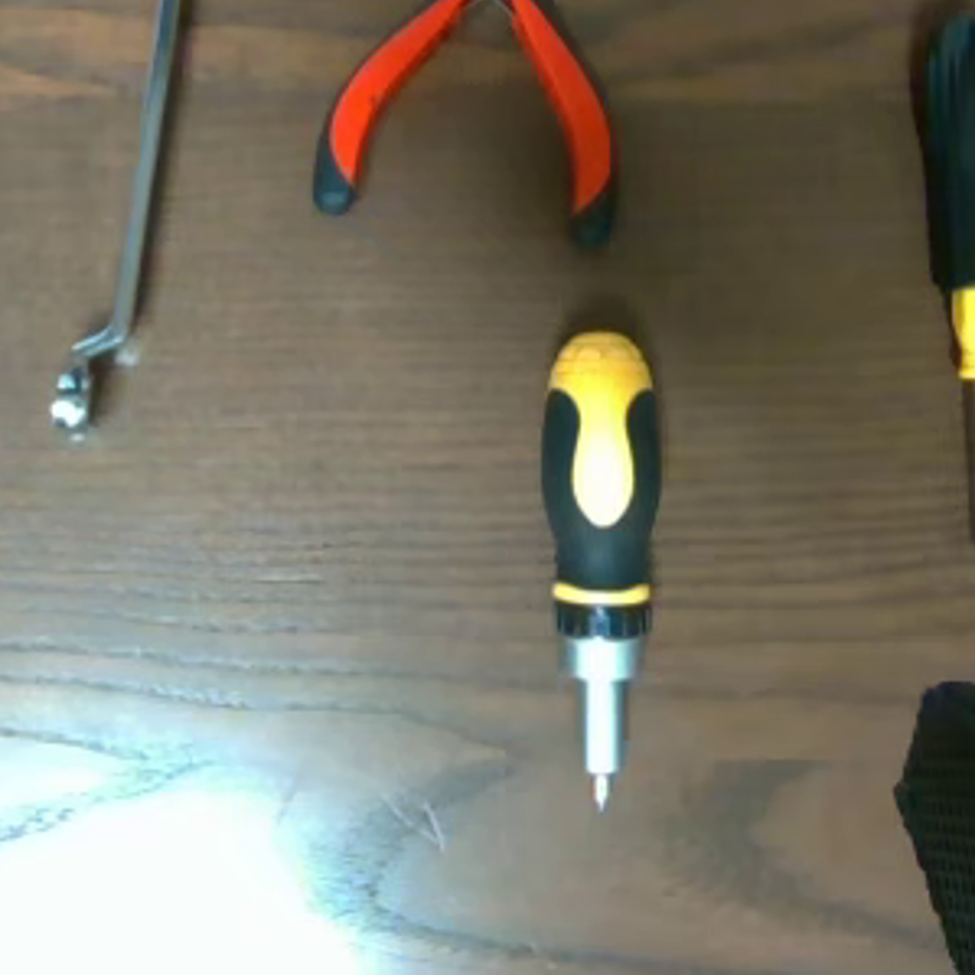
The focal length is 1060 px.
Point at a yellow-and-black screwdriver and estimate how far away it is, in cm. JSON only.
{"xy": [601, 467], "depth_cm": 25.6}
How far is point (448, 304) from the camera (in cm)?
28.9
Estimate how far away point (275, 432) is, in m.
0.286
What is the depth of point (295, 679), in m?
0.279
